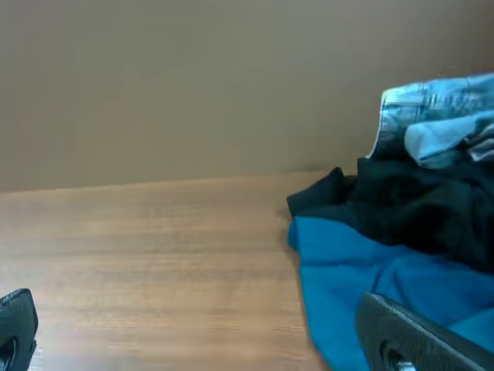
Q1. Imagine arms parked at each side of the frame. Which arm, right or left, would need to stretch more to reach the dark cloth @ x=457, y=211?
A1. left

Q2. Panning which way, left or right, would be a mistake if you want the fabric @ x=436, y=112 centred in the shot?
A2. left

